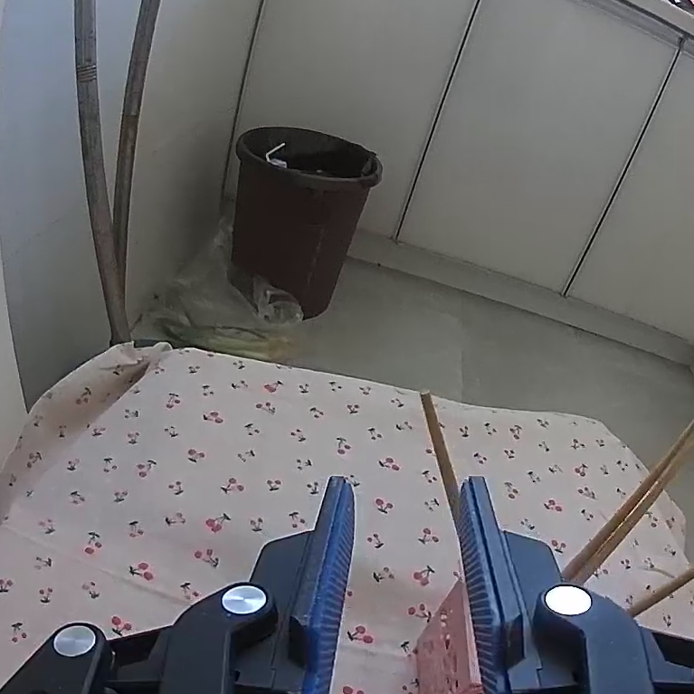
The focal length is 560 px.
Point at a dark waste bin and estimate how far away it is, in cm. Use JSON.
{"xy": [307, 185], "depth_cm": 82.6}
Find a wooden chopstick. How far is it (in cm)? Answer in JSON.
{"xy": [638, 496], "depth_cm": 29.1}
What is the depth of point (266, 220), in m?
0.878
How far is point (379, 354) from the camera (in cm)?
102.0
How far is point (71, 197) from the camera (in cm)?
54.0
